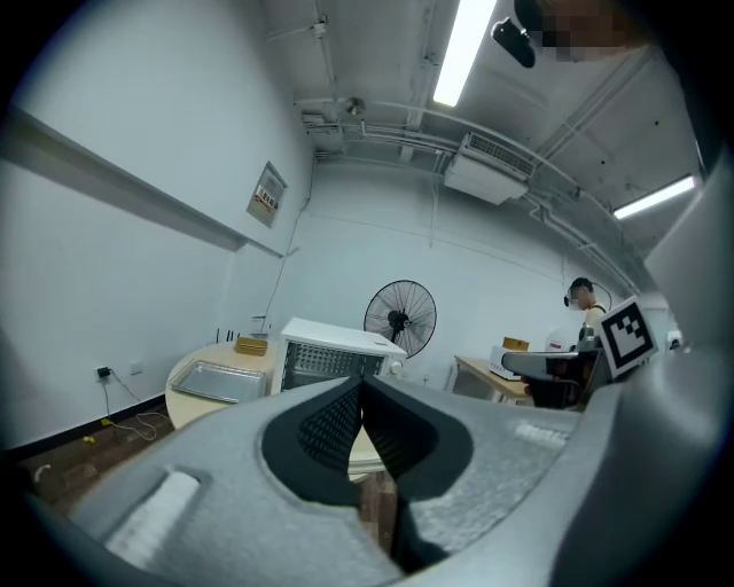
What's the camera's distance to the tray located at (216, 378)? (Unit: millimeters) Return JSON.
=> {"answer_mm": 493}
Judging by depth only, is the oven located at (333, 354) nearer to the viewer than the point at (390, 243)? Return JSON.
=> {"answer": true}
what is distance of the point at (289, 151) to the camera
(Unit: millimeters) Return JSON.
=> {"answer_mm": 1539}
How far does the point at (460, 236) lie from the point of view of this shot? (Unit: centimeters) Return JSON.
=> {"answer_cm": 209.4}
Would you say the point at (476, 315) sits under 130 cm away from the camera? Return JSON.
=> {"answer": false}
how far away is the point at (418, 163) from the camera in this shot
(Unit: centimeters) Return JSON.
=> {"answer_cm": 209.3}
